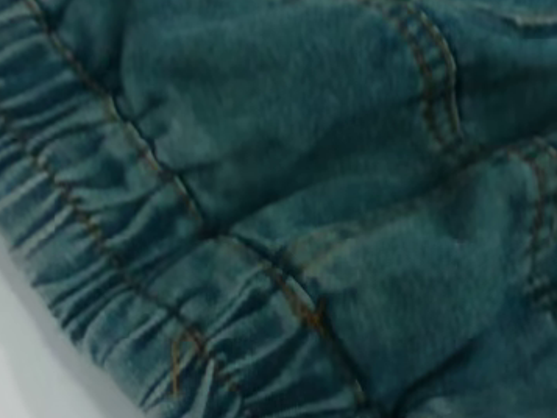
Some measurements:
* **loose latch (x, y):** no loose latch visible
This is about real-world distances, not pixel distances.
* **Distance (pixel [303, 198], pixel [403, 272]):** 32 millimeters
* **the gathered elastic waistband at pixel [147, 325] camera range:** 231 millimeters
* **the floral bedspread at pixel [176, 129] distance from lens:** not visible
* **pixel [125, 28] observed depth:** 264 millimeters
